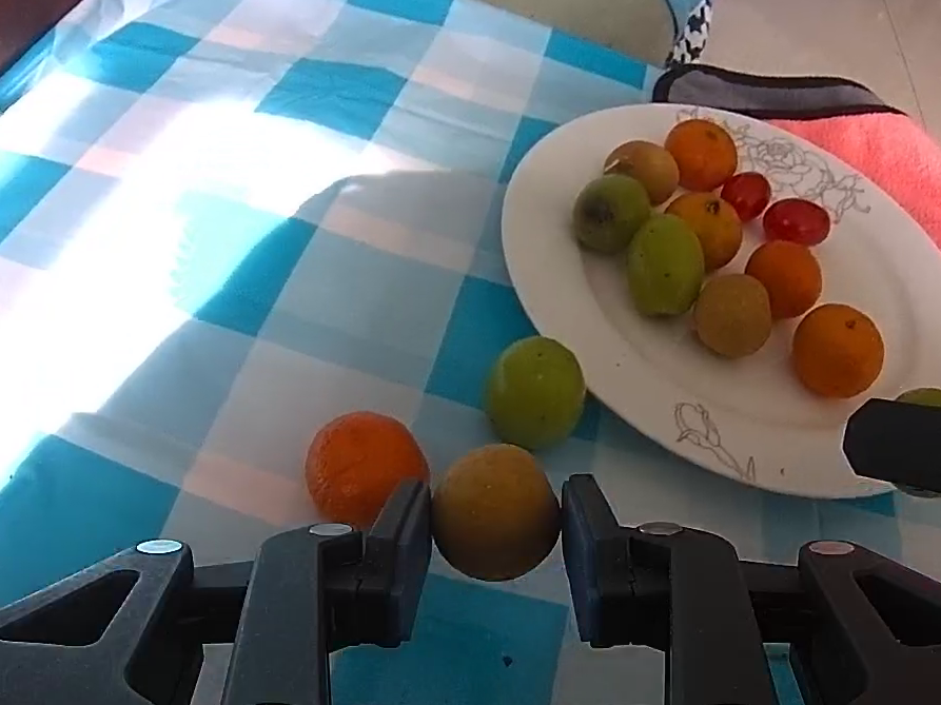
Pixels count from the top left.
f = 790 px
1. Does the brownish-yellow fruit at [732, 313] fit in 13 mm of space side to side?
No.
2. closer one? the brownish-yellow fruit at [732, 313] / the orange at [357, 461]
The orange.
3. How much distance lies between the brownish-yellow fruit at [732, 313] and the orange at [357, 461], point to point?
134 mm.
